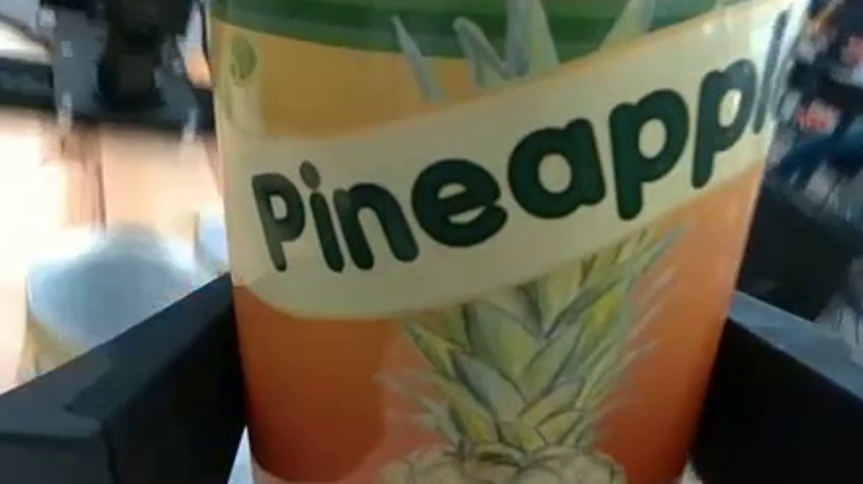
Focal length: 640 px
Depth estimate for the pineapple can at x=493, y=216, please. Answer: It's about 6.1 centimeters away.
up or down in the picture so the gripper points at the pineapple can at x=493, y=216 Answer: Up in the wrist-cam view.
